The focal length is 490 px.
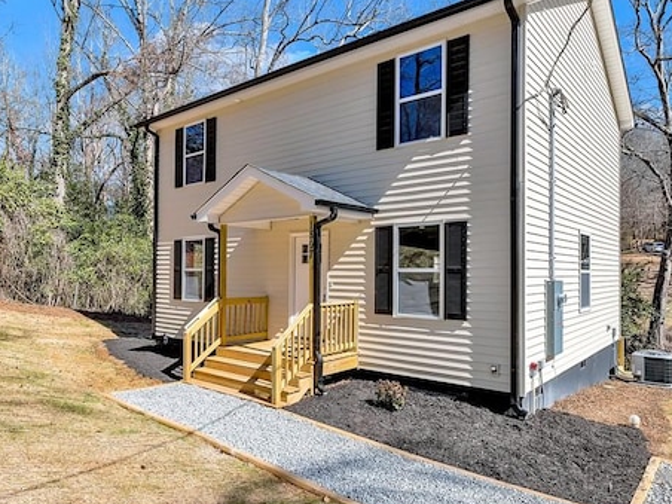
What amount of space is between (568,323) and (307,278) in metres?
4.63

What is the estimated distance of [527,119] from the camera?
6751 millimetres

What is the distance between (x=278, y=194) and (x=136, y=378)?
4.13 meters

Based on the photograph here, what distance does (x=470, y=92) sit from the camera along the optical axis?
7.12 m

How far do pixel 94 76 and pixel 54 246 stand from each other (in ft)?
24.6

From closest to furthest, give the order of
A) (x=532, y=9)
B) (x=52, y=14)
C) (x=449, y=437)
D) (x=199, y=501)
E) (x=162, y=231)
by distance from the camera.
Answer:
(x=199, y=501), (x=449, y=437), (x=532, y=9), (x=162, y=231), (x=52, y=14)

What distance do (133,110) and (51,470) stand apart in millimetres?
21049

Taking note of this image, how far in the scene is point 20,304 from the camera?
13801 mm

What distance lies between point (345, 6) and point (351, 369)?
19.0 meters

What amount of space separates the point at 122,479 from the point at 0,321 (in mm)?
9076

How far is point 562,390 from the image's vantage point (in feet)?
26.1

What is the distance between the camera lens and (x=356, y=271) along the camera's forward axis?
26.7 ft

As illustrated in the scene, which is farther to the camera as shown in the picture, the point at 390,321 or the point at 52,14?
the point at 52,14

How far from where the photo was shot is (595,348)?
973 centimetres

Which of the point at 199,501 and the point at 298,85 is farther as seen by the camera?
the point at 298,85

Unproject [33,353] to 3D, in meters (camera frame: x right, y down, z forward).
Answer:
(-5.55, 1.87, 9.07)

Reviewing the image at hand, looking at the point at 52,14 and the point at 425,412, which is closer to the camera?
the point at 425,412

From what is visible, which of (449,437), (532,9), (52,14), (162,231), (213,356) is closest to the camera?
(449,437)

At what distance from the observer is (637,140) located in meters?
18.2

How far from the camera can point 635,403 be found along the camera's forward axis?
8.51 meters

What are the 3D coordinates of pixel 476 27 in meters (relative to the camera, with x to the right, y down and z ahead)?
(1.99, -3.17, 7.09)

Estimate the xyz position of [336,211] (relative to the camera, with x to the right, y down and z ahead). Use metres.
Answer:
(0.01, -0.58, 7.22)

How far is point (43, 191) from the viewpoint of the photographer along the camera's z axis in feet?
50.9
